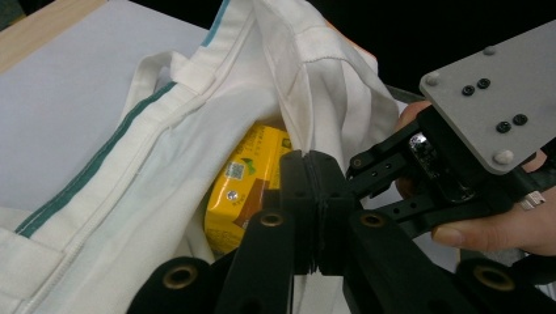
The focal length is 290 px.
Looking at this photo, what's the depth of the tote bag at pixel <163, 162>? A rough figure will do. Approximately 20cm
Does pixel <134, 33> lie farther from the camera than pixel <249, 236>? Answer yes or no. Yes
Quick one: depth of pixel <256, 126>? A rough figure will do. Approximately 18cm
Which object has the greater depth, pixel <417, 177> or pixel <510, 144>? Pixel <417, 177>
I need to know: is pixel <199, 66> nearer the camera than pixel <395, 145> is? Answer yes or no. No
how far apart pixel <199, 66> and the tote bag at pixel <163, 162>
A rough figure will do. Approximately 9cm
